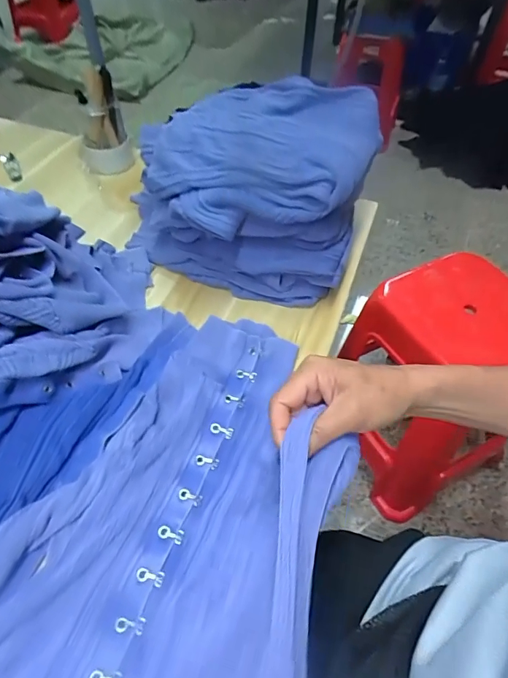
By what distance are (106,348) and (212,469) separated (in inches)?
7.43

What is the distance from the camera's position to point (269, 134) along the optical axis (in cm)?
52.3

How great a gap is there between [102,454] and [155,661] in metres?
0.183

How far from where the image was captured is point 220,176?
499 millimetres

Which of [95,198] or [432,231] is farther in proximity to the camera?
[432,231]

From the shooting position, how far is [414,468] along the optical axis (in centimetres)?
113.2

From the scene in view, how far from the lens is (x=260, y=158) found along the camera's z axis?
19.95 inches

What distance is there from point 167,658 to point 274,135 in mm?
530

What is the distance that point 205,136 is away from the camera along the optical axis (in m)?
0.529

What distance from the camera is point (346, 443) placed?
0.355 metres

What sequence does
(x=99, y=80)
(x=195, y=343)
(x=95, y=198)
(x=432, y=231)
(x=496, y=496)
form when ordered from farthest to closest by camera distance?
(x=432, y=231) → (x=496, y=496) → (x=95, y=198) → (x=99, y=80) → (x=195, y=343)

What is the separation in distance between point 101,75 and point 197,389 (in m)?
0.556

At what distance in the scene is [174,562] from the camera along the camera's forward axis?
0.382 metres

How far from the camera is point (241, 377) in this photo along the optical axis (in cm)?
50.7

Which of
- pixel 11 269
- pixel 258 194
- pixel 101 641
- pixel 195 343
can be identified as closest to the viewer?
pixel 101 641

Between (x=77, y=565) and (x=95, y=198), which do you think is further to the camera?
(x=95, y=198)

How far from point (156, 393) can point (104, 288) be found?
0.152 meters

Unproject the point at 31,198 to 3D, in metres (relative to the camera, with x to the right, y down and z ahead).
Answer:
(-0.234, -0.148, 0.460)

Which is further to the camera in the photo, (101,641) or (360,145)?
(360,145)

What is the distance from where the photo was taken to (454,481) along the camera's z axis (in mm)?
1135

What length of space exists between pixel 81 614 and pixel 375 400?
11.51 inches

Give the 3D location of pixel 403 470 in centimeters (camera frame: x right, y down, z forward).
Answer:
(38.8, 34.1, 113.0)

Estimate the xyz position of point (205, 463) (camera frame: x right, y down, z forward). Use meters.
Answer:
(-0.049, 0.124, 0.437)
